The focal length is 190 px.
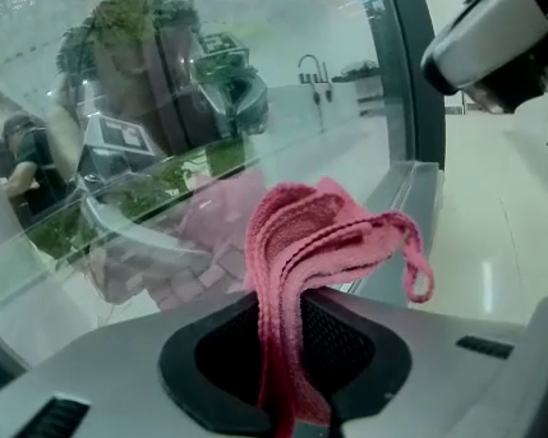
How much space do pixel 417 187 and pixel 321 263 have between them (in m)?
0.461

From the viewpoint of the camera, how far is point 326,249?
10.2 centimetres

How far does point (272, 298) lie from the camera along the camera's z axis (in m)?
0.087

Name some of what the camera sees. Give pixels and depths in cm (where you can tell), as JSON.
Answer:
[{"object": "cloth", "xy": [307, 267], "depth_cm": 9.7}, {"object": "window glass", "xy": [123, 101]}]

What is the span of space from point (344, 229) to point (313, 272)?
29 millimetres

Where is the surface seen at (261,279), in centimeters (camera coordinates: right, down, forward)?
(-0.6, 2.9, 9.0)

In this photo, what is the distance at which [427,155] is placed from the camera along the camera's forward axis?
0.479 meters

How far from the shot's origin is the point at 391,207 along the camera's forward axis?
38.1cm

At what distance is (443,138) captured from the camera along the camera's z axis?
418 mm

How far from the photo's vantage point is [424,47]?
31.0 cm

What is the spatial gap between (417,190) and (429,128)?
23.0cm

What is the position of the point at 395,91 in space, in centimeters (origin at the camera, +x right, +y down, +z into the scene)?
(36.4, -37.0, 43.7)

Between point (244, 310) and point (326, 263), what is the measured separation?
0.152ft

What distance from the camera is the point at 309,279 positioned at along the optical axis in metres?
0.097

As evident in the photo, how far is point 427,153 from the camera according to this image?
476 millimetres
